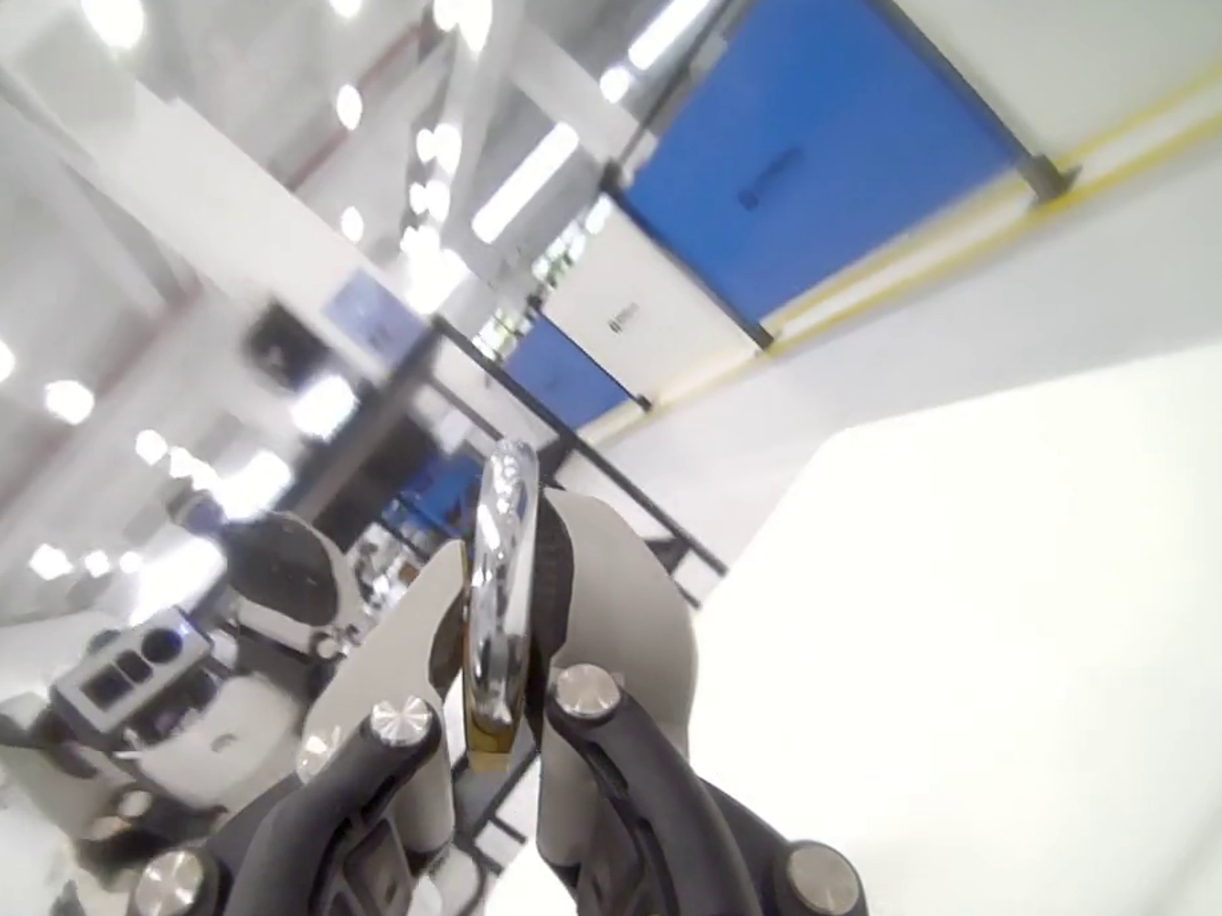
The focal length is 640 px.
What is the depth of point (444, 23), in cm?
459.7
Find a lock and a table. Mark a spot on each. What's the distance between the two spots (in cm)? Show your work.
Lock: pixel (497, 642), depth ≈ 10.0 cm
Table: pixel (1004, 612), depth ≈ 34.8 cm
Difference across the image ≈ 27.5 cm
Depth difference = 34.8 − 10.0 = 24.8 cm
Straight-line distance = √(difference across the image² + depth difference²) = √(27.5² + 24.8²) = 37.0 cm
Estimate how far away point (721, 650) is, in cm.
56.6
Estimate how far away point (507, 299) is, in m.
5.52
